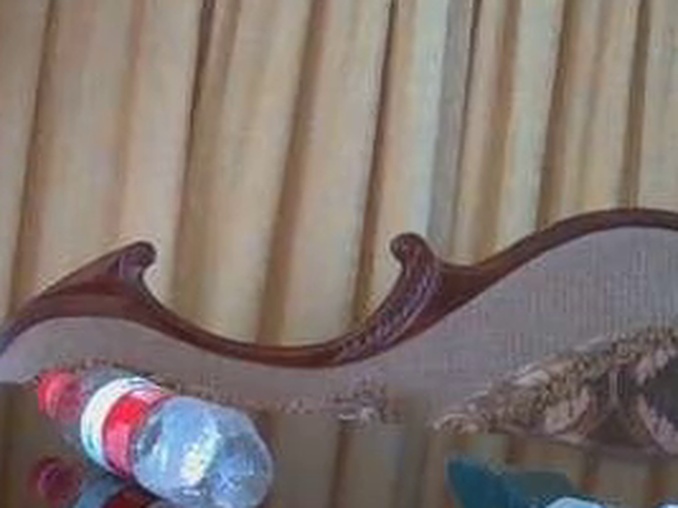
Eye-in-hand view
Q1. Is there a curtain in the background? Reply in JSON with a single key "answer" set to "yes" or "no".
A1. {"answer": "yes"}

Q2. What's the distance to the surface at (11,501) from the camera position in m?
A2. 0.54

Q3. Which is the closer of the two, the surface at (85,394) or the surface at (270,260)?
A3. surface at (85,394)

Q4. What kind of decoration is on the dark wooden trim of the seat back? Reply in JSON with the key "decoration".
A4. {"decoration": "carved scrolls"}

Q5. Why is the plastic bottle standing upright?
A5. It isn't; it's lying on its side.

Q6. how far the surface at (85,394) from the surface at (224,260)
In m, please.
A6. 1.97

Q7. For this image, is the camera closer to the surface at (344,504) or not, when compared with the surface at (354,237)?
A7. Yes

